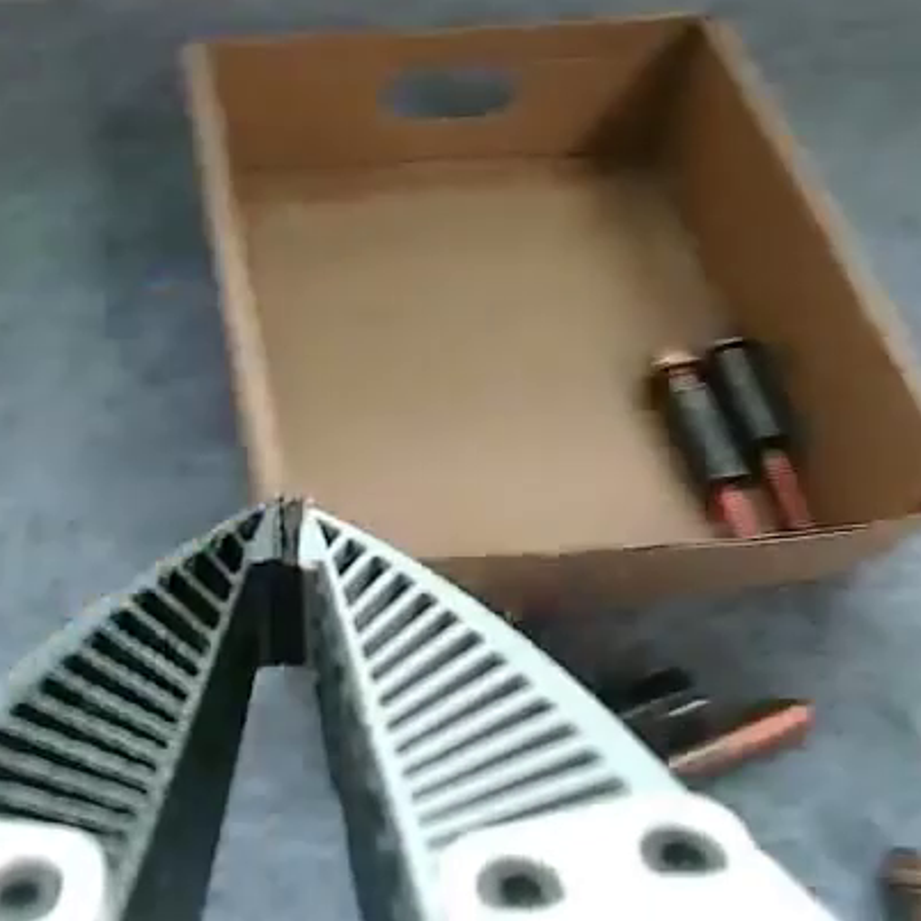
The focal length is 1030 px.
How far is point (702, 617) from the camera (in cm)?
30.9
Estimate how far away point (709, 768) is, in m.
0.274
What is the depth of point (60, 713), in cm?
9.0
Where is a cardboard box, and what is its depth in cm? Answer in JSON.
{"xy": [468, 223], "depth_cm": 38.4}
